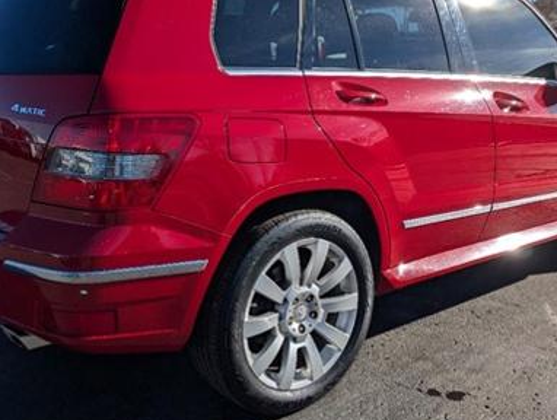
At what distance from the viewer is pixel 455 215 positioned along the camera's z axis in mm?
3361

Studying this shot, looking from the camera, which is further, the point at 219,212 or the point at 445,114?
the point at 445,114

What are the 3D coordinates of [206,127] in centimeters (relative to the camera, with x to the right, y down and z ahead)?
(-25, -29, 238)

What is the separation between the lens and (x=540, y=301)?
13.2ft

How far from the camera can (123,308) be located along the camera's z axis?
7.69 feet

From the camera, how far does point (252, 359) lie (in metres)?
2.68

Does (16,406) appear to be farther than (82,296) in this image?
Yes

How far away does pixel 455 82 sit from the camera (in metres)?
3.33

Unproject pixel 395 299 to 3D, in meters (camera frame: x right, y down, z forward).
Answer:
(0.69, 0.52, 4.03)

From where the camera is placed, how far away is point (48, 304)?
232 centimetres

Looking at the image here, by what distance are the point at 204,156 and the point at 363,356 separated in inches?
57.5

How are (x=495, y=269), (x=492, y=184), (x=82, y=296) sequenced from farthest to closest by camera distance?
(x=495, y=269), (x=492, y=184), (x=82, y=296)

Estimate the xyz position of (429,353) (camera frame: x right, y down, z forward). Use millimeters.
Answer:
(731, 692, 3365)

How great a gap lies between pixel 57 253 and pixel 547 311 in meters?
2.80

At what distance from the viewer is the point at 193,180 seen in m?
2.35

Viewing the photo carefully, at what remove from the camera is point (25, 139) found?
7.95ft

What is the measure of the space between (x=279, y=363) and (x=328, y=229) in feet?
1.89

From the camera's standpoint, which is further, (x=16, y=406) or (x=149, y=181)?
(x=16, y=406)

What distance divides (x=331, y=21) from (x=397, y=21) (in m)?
0.44

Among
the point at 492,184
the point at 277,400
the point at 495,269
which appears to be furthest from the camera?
the point at 495,269

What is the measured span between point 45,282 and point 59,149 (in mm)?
446

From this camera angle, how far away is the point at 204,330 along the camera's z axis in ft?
8.48

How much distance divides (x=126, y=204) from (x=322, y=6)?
50.7 inches
